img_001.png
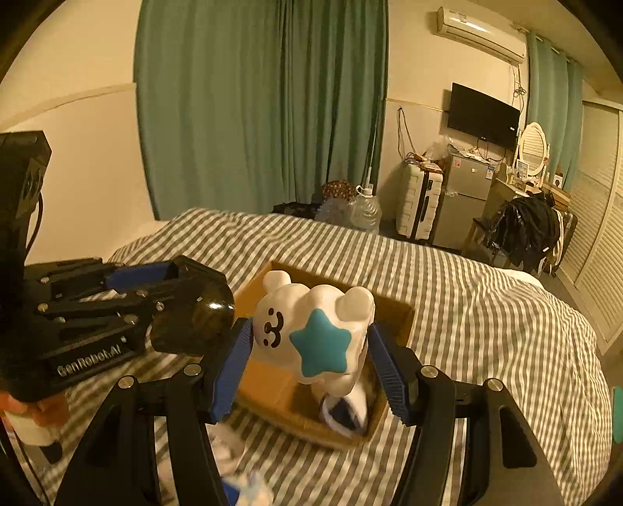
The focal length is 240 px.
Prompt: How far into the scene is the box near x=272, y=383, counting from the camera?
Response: ~1.0 feet

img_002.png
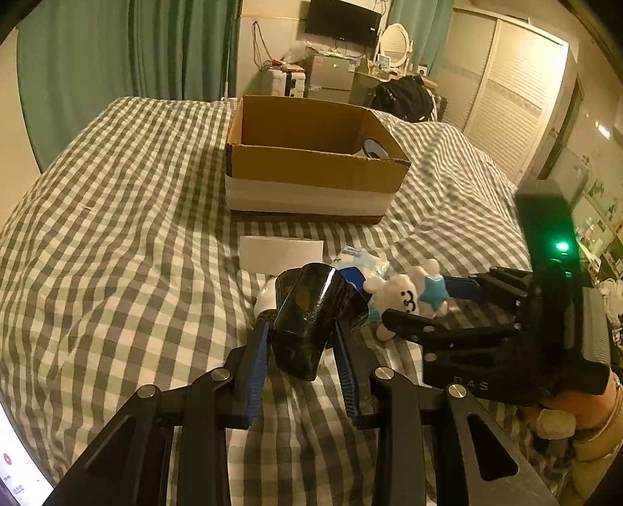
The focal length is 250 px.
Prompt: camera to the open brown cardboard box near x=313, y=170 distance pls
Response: ~0.8 feet

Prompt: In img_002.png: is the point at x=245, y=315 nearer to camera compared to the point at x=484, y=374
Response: Nope

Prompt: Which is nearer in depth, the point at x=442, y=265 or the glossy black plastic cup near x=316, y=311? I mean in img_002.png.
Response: The glossy black plastic cup near x=316, y=311

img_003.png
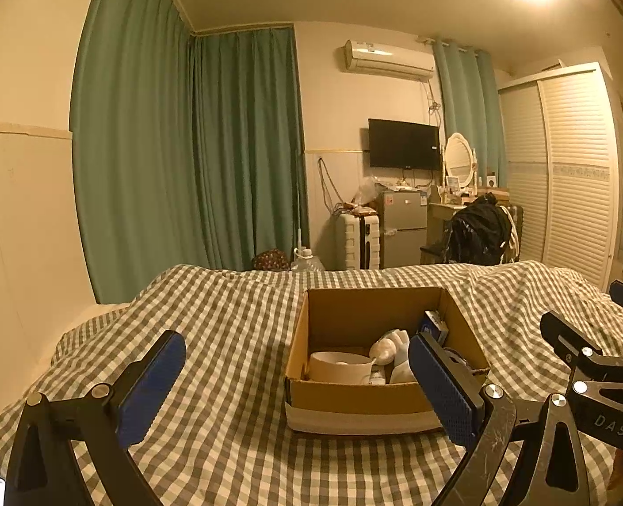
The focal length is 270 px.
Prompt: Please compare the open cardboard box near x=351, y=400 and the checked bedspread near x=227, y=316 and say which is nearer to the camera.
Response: The open cardboard box

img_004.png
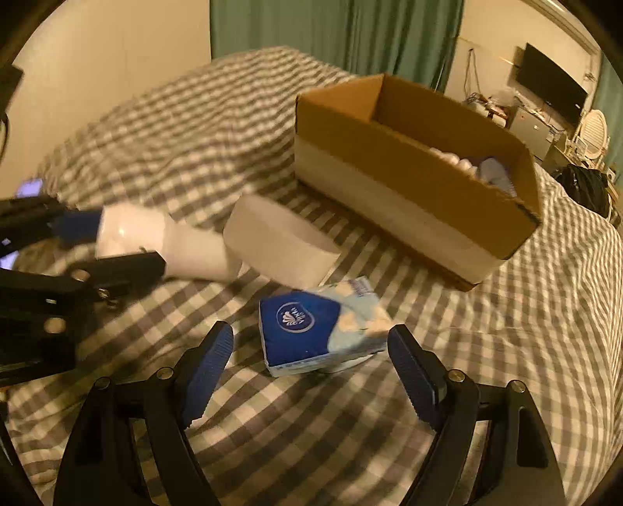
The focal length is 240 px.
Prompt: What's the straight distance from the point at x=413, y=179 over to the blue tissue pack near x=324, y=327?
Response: ~0.4 feet

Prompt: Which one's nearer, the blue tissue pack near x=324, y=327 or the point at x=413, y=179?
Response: The blue tissue pack near x=324, y=327

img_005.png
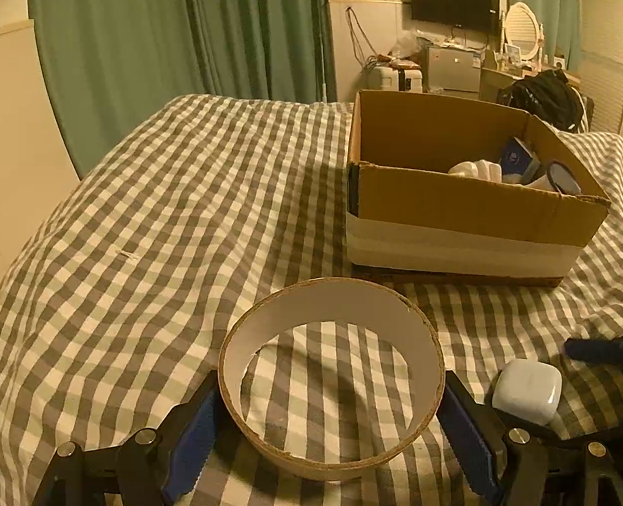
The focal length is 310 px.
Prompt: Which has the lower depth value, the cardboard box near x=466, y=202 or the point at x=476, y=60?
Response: The cardboard box near x=466, y=202

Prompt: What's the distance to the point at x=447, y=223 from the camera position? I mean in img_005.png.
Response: ~0.6 feet

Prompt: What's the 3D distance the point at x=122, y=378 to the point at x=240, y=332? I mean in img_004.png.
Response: ~0.3 feet

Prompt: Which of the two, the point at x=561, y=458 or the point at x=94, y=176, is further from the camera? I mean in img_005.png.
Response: The point at x=94, y=176

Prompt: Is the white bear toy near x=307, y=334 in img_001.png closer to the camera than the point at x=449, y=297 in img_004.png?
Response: Yep

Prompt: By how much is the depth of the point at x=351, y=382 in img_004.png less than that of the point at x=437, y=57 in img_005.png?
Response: 4.5 feet

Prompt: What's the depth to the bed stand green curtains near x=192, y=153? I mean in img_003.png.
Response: ~6.5 feet

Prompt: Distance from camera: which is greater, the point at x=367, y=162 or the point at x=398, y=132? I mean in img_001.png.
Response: The point at x=367, y=162

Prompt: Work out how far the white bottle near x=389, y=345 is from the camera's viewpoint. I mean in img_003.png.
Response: ~1.2 feet

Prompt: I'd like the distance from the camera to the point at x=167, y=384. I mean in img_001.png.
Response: ~0.2 feet

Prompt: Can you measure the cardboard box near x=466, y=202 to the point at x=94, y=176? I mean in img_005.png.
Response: ~1.0 feet

